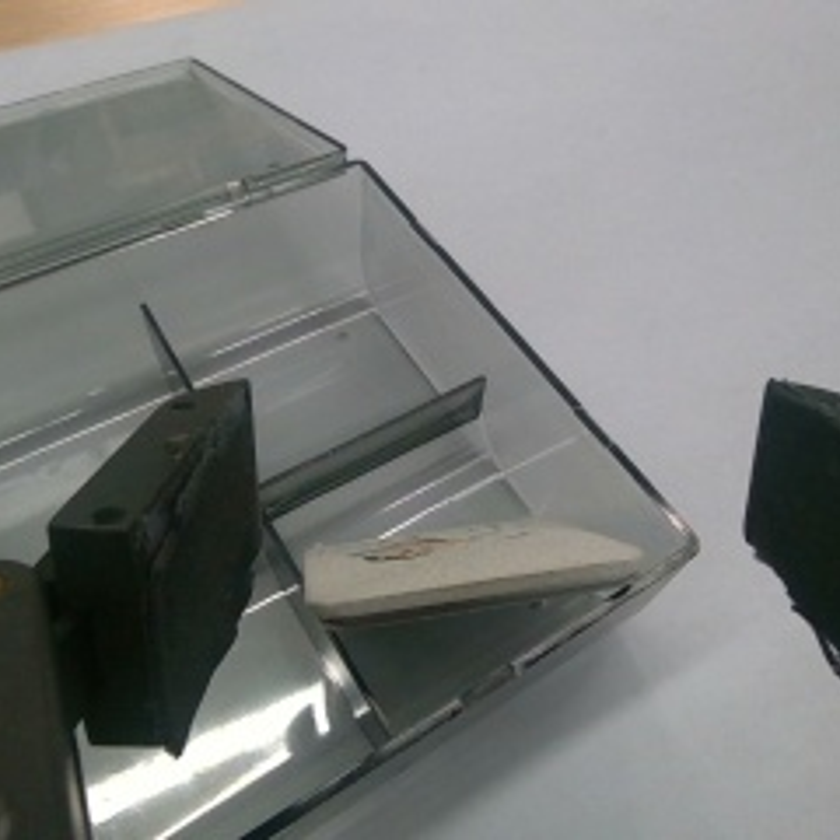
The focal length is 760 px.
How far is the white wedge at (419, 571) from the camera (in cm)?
13.3
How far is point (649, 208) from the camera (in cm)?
25.9
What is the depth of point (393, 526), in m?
0.183
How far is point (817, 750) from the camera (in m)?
0.162
